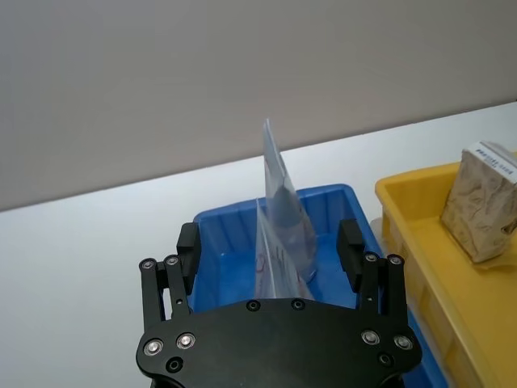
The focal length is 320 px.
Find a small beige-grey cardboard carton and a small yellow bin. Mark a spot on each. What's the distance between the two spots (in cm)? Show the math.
Small beige-grey cardboard carton: at (480, 212), depth ≈ 30.9 cm
Small yellow bin: at (464, 299), depth ≈ 30.8 cm
Difference in the image plane ≈ 8.7 cm
Depth difference = 30.9 - 30.8 = 0.1 cm
Distance = √(difference in the image plane² + depth difference²) = √(8.7² + 0.1²) = 8.7 cm
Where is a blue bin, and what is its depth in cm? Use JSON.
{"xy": [224, 279], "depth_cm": 39.2}
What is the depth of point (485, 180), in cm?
29.4
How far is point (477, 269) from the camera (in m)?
0.330
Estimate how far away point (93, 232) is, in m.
0.474
